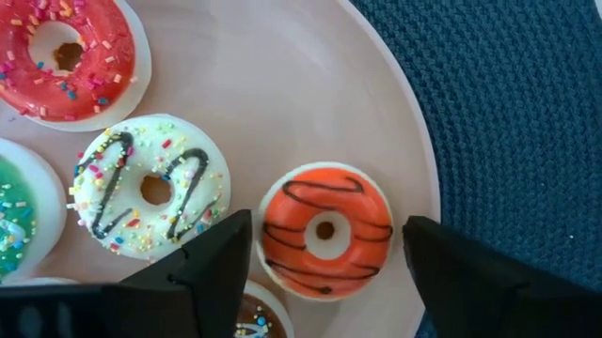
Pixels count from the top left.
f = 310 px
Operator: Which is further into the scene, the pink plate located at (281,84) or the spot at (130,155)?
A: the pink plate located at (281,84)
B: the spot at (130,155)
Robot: A: the pink plate located at (281,84)
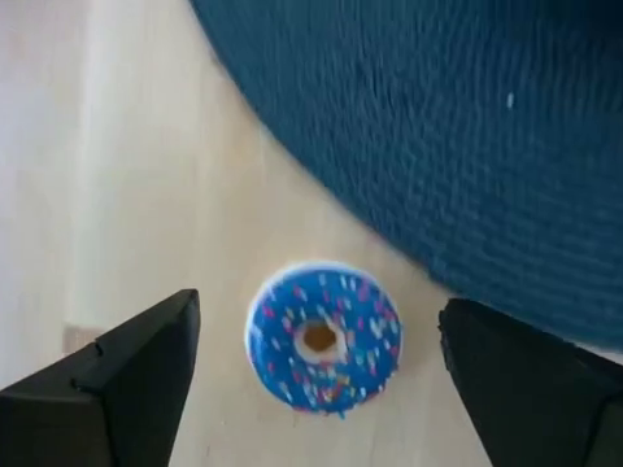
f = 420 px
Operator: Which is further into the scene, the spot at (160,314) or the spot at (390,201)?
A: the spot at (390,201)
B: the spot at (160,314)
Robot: A: the spot at (390,201)
